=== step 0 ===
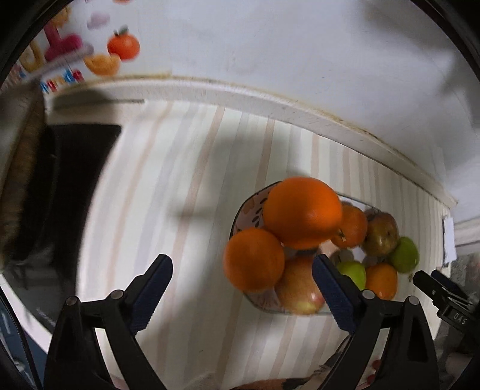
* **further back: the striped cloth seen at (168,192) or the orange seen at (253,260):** the striped cloth
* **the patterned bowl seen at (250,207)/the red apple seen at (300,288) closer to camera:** the red apple
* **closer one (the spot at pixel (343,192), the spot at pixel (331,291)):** the spot at pixel (331,291)
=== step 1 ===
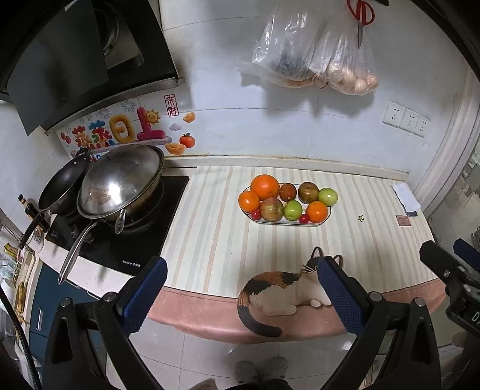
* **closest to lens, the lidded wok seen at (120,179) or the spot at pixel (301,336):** the spot at pixel (301,336)
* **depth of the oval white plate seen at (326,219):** 51cm
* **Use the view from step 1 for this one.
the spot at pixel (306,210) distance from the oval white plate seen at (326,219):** 8cm
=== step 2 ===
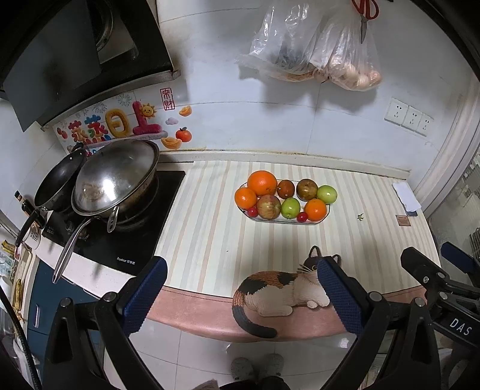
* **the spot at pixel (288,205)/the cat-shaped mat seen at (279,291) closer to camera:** the cat-shaped mat seen at (279,291)
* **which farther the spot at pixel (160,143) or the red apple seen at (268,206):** the spot at pixel (160,143)
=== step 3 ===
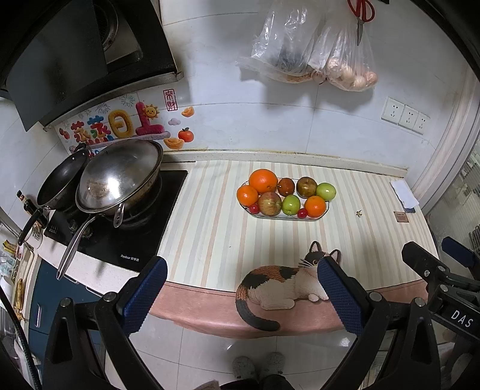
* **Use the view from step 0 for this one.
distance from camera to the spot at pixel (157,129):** 24cm
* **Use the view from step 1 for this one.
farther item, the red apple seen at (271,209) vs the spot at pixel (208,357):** the spot at pixel (208,357)
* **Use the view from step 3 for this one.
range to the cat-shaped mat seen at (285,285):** 40cm
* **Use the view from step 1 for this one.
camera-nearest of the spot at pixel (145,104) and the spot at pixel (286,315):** the spot at pixel (286,315)
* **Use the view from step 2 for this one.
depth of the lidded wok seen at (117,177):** 40cm
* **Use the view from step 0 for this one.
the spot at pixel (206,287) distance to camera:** 20cm
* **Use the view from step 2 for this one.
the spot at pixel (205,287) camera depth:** 40cm
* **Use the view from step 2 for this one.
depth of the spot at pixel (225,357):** 82cm
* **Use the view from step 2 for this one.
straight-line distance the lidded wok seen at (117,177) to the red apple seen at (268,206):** 40cm
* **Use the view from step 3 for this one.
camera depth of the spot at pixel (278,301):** 37cm
